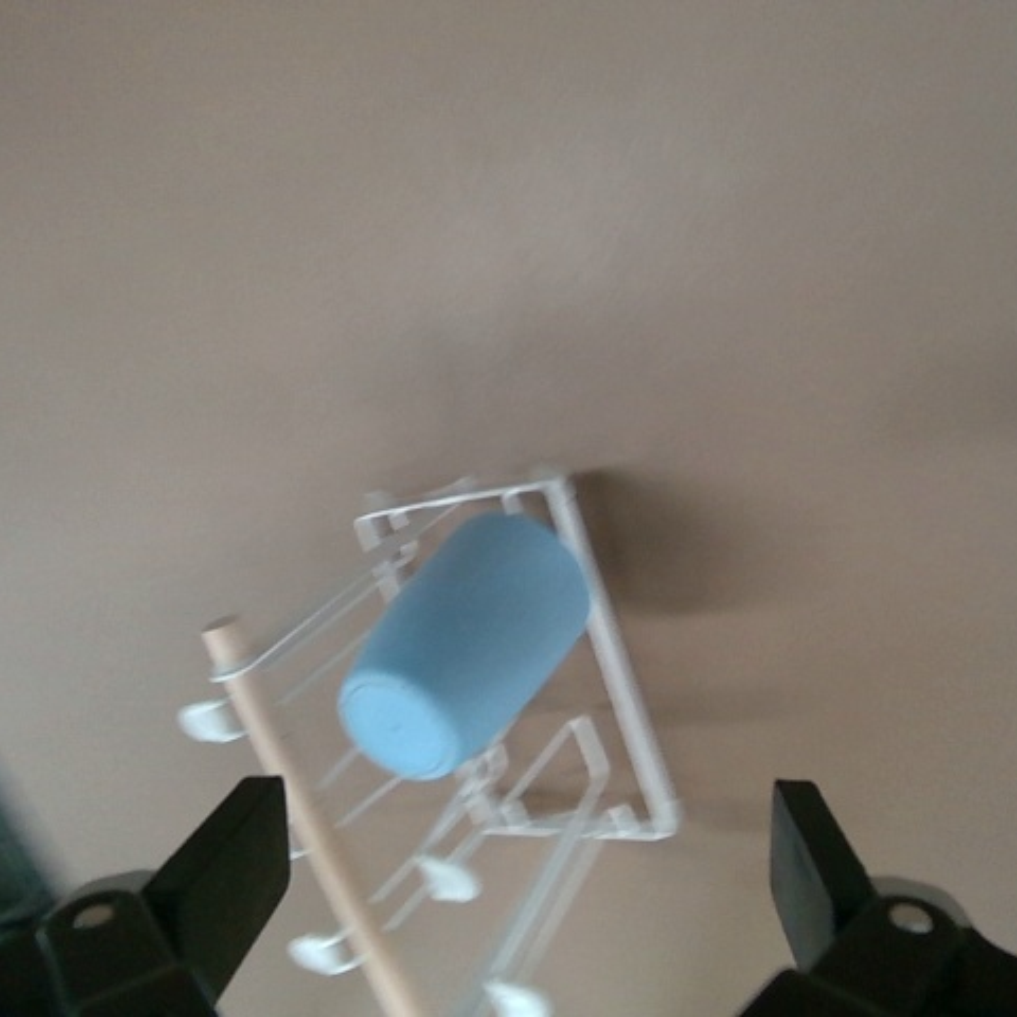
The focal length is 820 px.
(1) Guess how far the small light-blue plastic cup at (465, 647) is from the lens.
Solution: approximately 31.2 cm
(2) How far should the jaws open to grab the small light-blue plastic cup at (465, 647)?
Solution: approximately 6.9 cm
(3) Length of the small light-blue plastic cup at (465, 647) (longest side)?
Solution: approximately 12.5 cm
(4) Where along the depth axis is the light wooden dowel at (310, 816), counting from the camera?
Solution: approximately 33.0 cm
